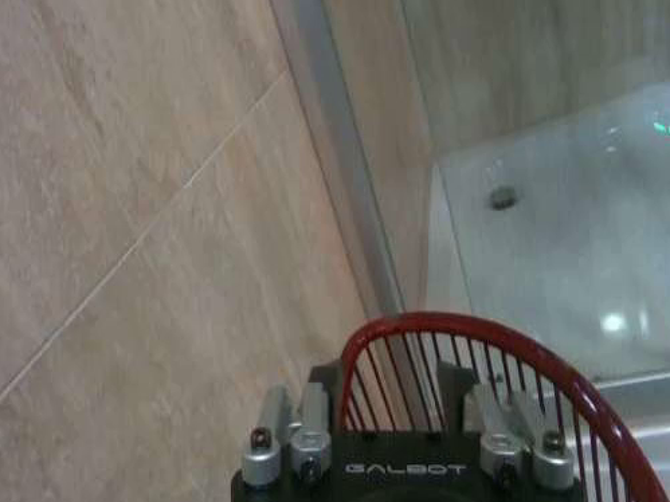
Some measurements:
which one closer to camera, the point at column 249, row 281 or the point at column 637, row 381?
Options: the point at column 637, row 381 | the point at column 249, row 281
the point at column 249, row 281
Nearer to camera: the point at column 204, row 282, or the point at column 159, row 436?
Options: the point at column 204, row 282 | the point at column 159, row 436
the point at column 159, row 436
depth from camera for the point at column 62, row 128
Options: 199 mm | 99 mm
199 mm
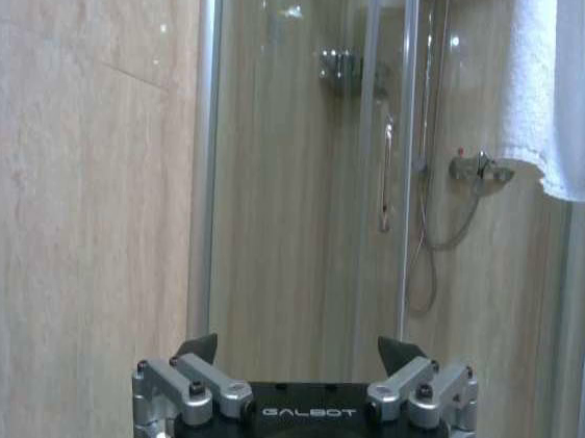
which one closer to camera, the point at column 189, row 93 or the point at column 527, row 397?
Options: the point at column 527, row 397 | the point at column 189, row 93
the point at column 189, row 93
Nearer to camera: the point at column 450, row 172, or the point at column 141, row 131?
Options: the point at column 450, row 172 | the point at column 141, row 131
the point at column 141, row 131
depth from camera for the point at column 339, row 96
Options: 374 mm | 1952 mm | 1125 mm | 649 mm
649 mm
